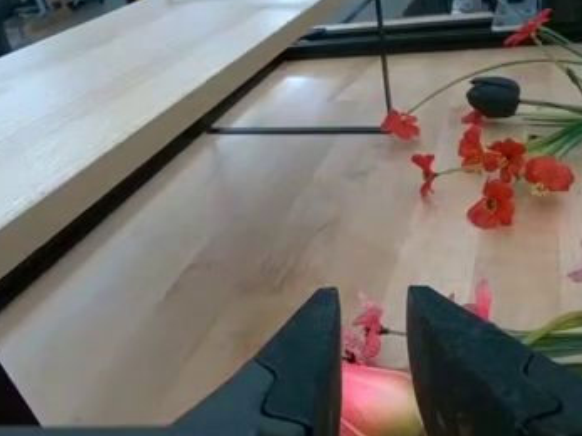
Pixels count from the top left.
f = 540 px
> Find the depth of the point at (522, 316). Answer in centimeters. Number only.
28.2
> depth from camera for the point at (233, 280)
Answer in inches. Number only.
14.2
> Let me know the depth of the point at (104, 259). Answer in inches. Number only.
16.5
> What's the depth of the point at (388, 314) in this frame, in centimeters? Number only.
30.4
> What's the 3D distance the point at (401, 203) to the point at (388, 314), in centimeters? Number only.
11.6
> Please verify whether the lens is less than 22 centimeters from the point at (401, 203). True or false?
false
